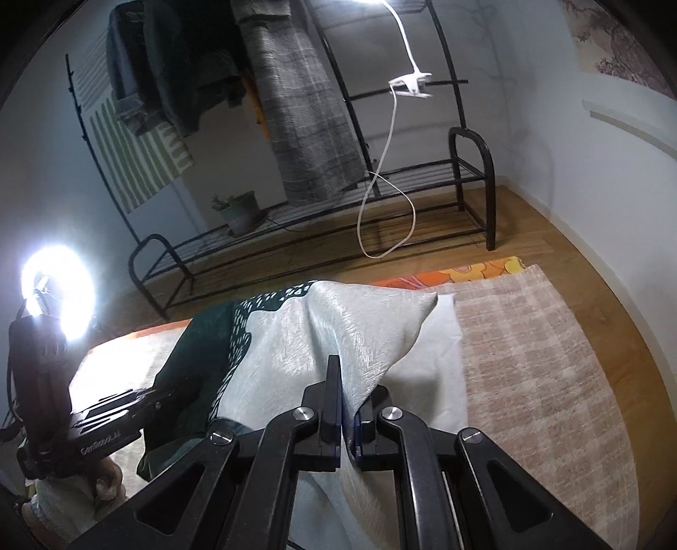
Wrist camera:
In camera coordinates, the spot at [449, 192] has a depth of 105.1 cm.
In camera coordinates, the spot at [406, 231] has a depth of 97.8 cm.
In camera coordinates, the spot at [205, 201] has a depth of 121.0 cm.
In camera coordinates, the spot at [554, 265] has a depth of 62.2 cm.
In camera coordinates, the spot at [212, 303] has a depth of 101.4 cm.
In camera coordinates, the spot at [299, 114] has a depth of 47.2 cm.
